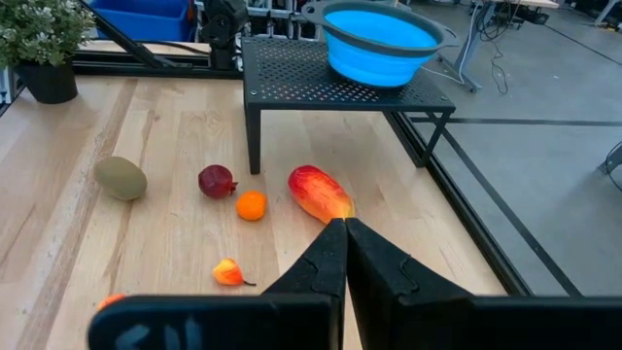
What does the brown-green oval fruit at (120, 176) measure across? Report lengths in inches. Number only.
2.7
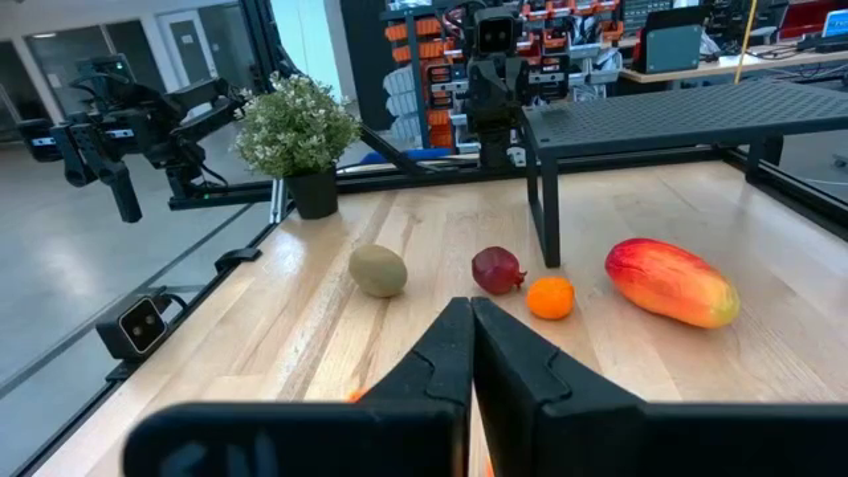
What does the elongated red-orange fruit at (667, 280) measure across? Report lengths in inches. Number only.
2.2
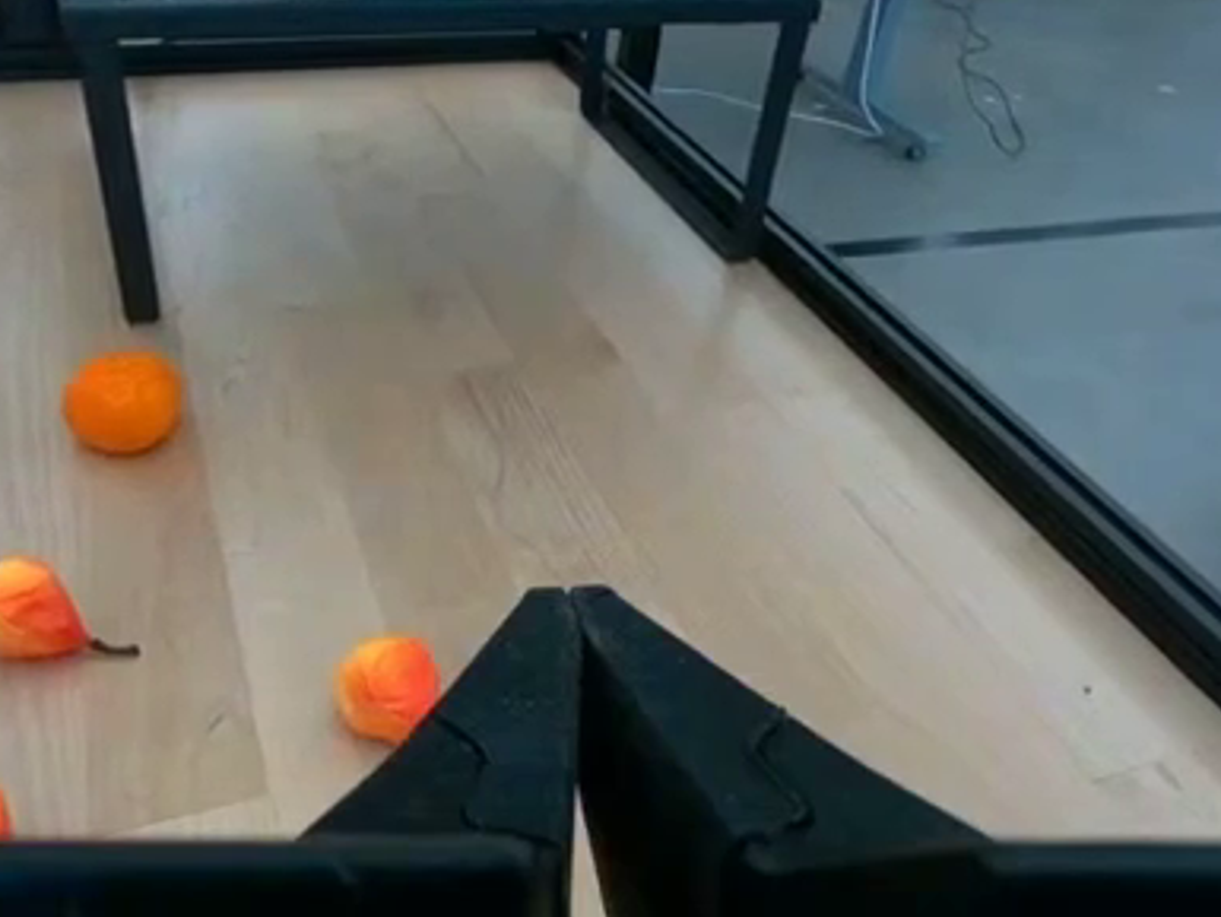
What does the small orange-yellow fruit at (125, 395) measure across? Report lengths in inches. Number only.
1.6
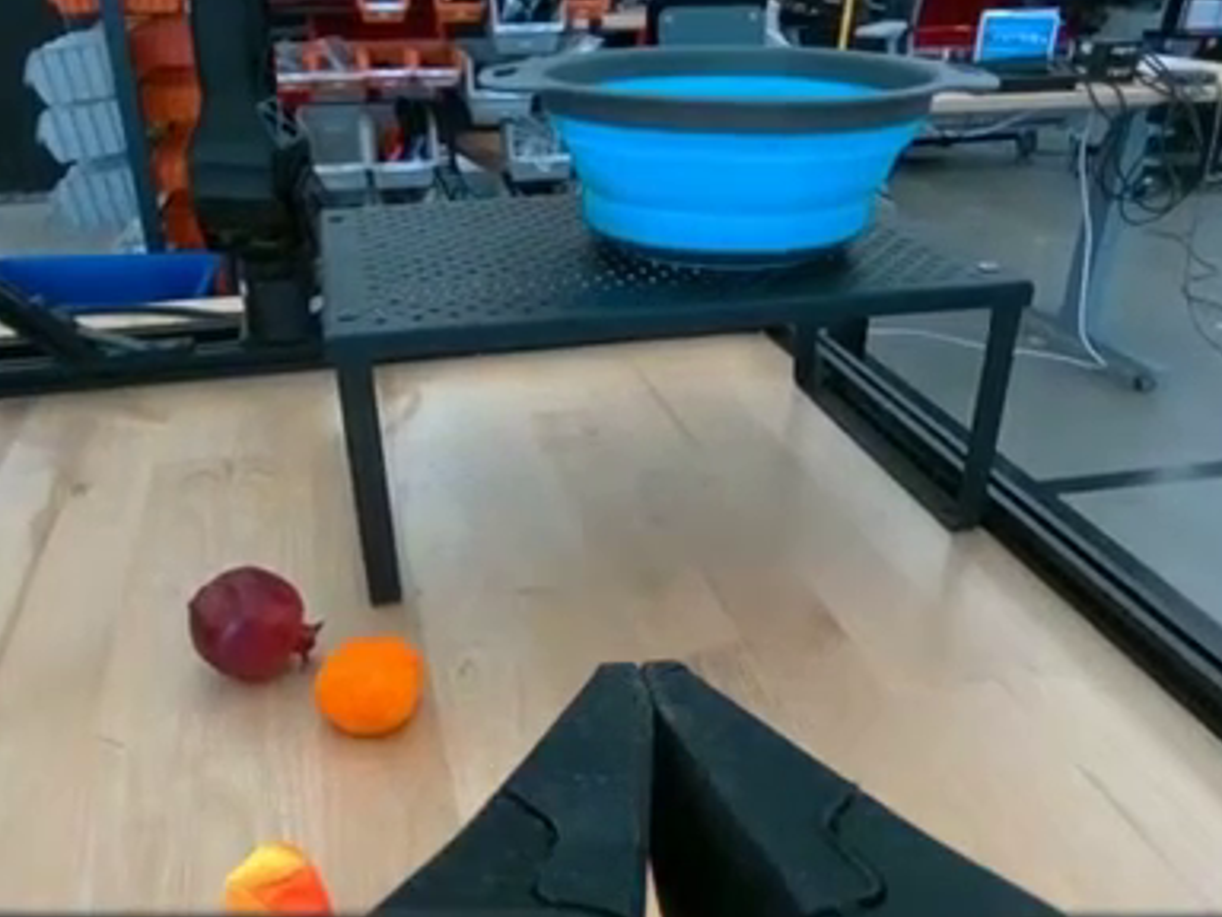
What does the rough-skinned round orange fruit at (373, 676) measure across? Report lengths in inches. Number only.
1.6
